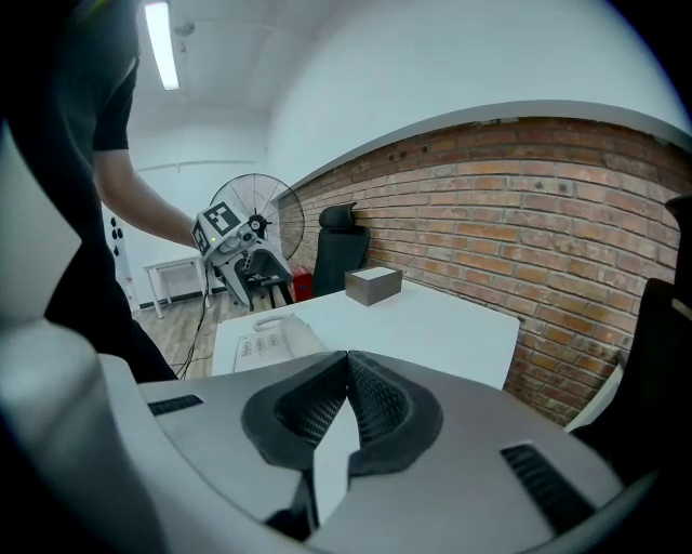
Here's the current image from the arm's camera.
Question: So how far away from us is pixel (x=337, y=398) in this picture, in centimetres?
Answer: Measured from the camera, pixel (x=337, y=398) is 9 cm away.

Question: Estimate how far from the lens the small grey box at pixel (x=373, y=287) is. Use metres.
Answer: Seen from the camera, the small grey box at pixel (x=373, y=287) lies at a depth of 0.57 m.

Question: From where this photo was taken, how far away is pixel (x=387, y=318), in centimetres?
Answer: Pixel (x=387, y=318) is at a depth of 50 cm.

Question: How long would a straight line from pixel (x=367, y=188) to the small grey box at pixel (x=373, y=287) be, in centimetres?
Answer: The segment joining pixel (x=367, y=188) and the small grey box at pixel (x=373, y=287) has a length of 69 cm.

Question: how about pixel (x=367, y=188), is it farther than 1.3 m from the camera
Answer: no

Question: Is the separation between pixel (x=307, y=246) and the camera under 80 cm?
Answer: no

